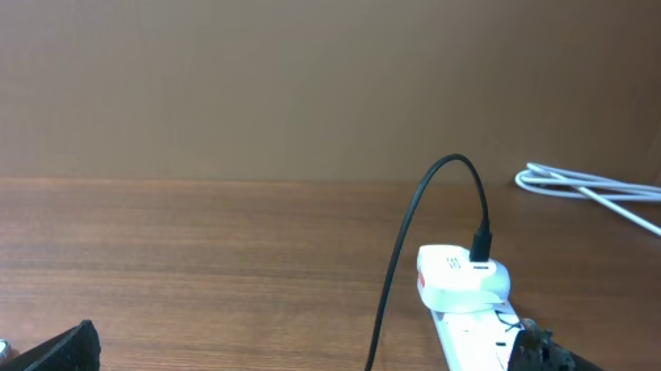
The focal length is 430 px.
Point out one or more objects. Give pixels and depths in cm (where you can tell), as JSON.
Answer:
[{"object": "cable", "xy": [383, 302]}, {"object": "socket", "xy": [476, 349], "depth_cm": 31.6}]

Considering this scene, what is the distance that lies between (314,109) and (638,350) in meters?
0.44

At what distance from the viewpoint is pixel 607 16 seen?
571 millimetres

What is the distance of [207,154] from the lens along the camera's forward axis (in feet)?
2.04

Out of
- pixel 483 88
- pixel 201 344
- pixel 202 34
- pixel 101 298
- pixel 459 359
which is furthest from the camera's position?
pixel 483 88

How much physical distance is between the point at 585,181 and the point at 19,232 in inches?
29.75

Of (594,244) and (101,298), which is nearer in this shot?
(101,298)

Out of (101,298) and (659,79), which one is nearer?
(101,298)

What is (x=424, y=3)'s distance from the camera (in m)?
0.55

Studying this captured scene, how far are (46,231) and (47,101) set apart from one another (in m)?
0.21

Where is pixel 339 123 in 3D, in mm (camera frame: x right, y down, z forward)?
(12, -88, 614)

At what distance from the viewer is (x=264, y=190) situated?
0.61 m

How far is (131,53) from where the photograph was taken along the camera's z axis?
0.56m

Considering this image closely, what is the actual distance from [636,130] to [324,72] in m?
0.46

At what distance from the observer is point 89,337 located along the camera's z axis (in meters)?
0.09

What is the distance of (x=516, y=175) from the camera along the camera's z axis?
66.3cm

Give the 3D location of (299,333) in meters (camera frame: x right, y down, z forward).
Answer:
(-0.026, 0.125, 0.355)

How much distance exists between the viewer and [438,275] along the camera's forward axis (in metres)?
0.35
